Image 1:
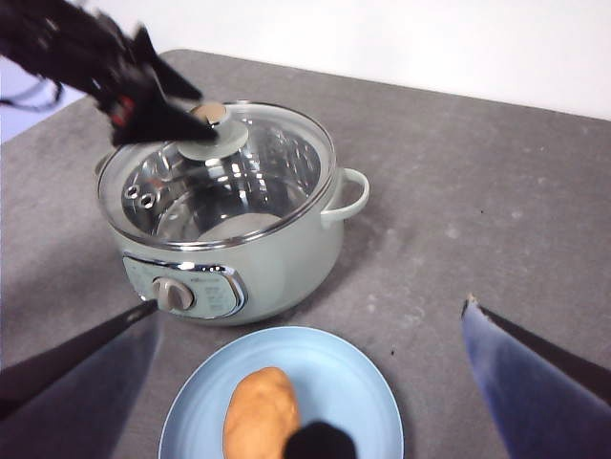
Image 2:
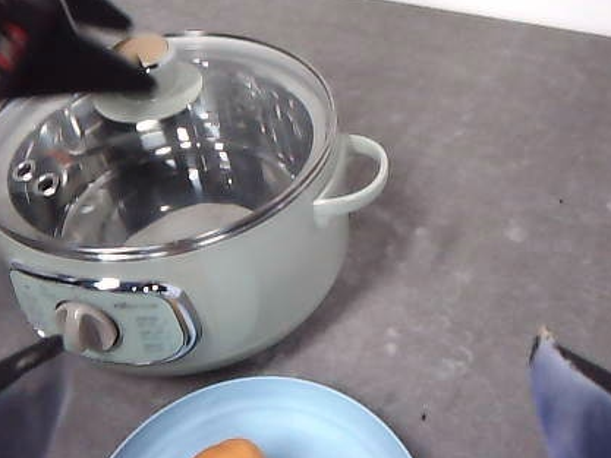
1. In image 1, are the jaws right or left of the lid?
right
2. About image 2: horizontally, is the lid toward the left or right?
left
